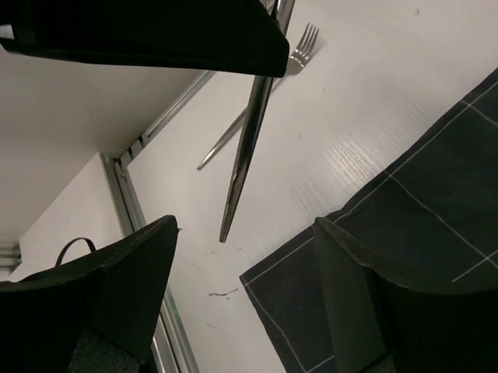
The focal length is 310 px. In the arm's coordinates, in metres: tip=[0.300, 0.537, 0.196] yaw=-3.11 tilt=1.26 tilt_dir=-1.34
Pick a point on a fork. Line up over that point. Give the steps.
Fork: at (299, 57)
Spot straight below the gripper: (342, 255)
Offset right in the image ≈ -0.029 m
Offset up in the image ≈ 0.232 m
Image right, in the arm's axes = (cos(yaw), sin(yaw)) = (cos(-3.11), sin(-3.11)) = (-1.000, -0.032)
Image up, in the arm's axes = (-sin(yaw), cos(yaw)) = (0.032, -1.000)
Move = offset right * image right + offset up * image up = -0.029 * (-1.000, -0.032) + 0.232 * (0.032, -1.000) = (0.036, -0.231) m
Goal = tip + move = (0.300, 0.537) + (0.036, -0.231) = (0.336, 0.306) m
Length of the move = sqrt(0.036^2 + (-0.231)^2) = 0.234 m
Lined up to begin with (within 0.02 m)? 0.234 >= 0.02, so no
